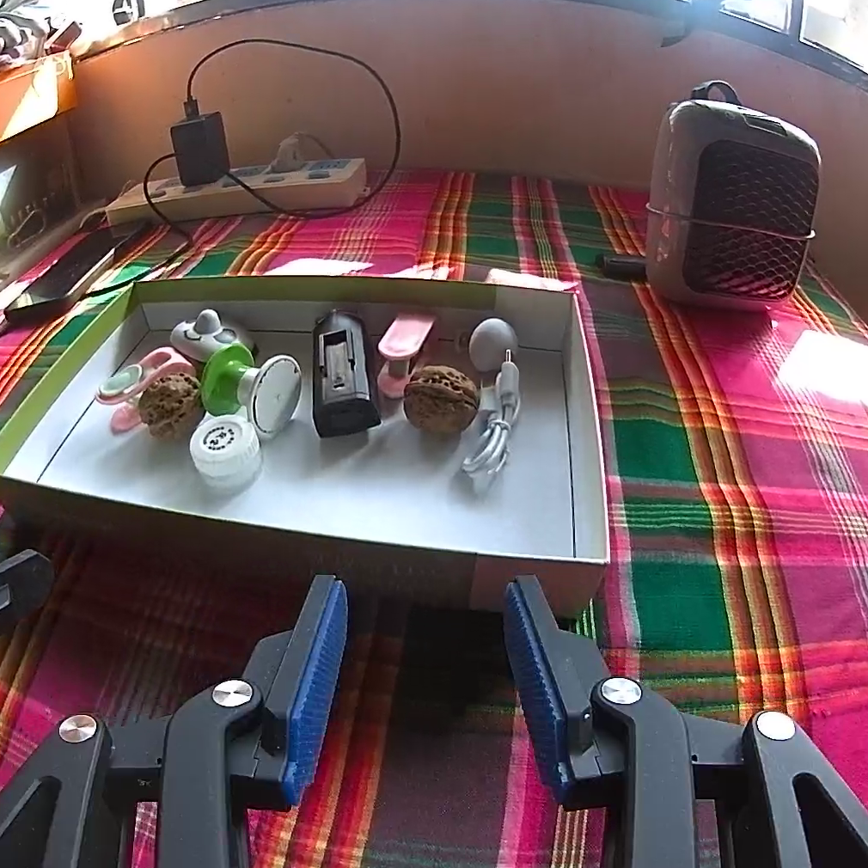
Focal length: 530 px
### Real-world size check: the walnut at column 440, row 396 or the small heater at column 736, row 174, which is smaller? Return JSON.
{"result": "walnut"}

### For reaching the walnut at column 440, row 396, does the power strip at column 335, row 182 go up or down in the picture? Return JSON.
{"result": "down"}

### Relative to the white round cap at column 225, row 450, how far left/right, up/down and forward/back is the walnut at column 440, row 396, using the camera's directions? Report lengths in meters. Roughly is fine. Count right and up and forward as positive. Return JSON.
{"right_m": 0.08, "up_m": 0.02, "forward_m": 0.02}

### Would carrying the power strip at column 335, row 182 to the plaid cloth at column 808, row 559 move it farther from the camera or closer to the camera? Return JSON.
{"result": "closer"}

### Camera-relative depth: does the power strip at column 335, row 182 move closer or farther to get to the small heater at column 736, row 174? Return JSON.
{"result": "closer"}

